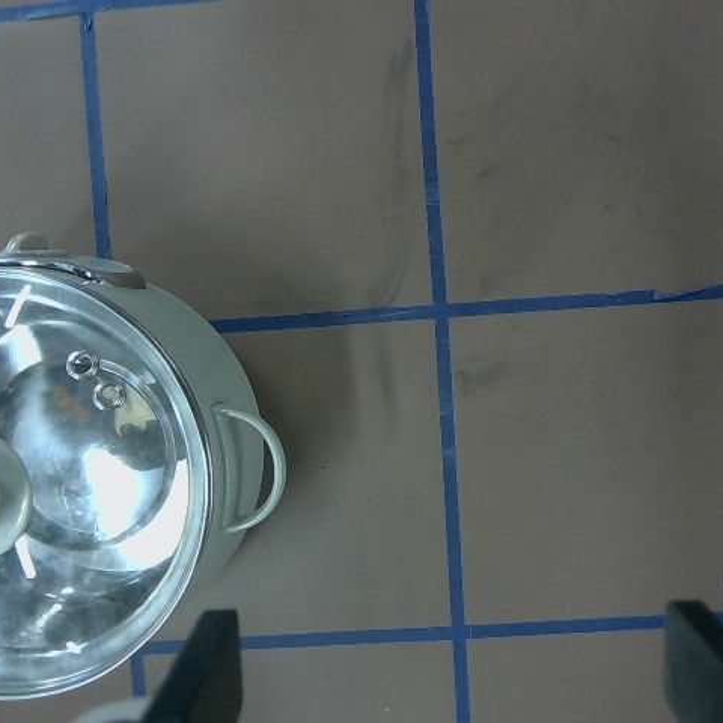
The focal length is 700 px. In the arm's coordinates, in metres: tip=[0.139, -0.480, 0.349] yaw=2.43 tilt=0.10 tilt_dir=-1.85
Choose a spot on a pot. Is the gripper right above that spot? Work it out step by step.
Pot: at (88, 433)
Spot straight below the gripper: (434, 440)
Offset right in the picture ≈ -0.233 m
Offset up in the picture ≈ 0.013 m
Picture right, in the arm's axes = (cos(yaw), sin(yaw)) = (cos(2.43), sin(2.43)) = (-0.757, 0.653)
Picture up, in the arm's axes = (-sin(yaw), cos(yaw)) = (-0.653, -0.757)
Move = offset right × picture right + offset up × picture up = -0.233 × (-0.757, 0.653) + 0.013 × (-0.653, -0.757) = (0.168, -0.162) m
New position = tip + move = (0.139, -0.480) + (0.168, -0.162) = (0.307, -0.642) m
Length of the move = √(0.168² + (-0.162)²) = 0.233 m
Lined up (within 0.02 m)? 0.233 ≥ 0.02, so no
